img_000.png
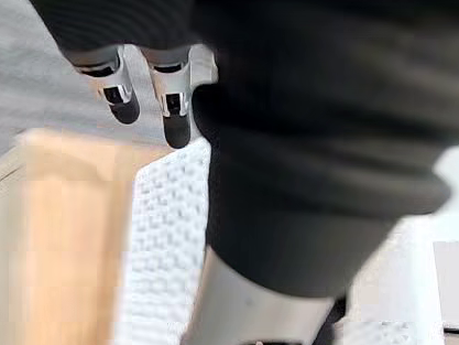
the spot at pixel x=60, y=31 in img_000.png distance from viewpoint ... 8cm
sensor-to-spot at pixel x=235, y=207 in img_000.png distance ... 7cm
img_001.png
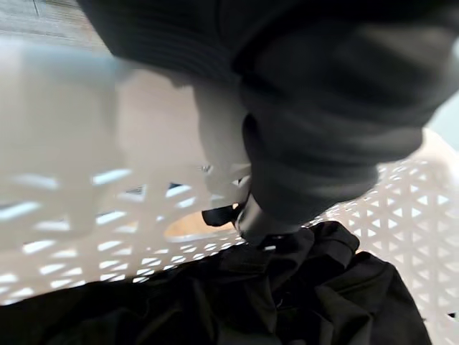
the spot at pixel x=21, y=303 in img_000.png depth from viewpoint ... 21cm
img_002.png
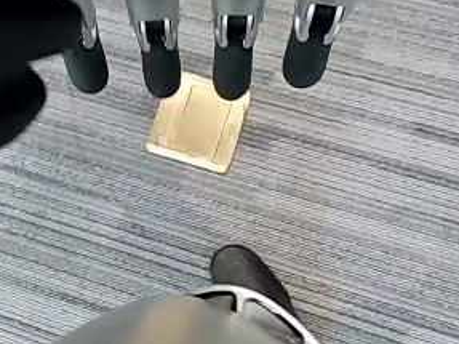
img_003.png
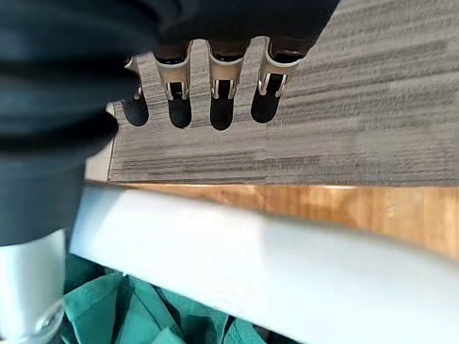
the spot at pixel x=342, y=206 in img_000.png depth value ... 6cm
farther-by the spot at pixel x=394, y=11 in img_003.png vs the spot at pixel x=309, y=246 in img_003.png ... 53cm
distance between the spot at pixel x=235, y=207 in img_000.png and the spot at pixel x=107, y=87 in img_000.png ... 11cm
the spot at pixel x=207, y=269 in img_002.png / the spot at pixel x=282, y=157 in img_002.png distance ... 15cm
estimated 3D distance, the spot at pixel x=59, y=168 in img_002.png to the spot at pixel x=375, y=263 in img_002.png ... 37cm
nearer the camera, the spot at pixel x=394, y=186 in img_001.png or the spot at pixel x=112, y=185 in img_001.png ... The spot at pixel x=112, y=185 in img_001.png
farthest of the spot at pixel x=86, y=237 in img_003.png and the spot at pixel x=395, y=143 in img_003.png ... The spot at pixel x=395, y=143 in img_003.png
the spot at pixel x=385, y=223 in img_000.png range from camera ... 6cm
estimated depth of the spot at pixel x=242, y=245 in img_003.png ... 8cm
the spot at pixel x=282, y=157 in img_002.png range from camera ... 56cm
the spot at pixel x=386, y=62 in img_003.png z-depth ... 59cm
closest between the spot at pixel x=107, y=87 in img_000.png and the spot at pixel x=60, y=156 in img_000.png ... The spot at pixel x=107, y=87 in img_000.png
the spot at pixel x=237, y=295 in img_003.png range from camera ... 8cm
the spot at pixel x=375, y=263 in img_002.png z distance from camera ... 55cm
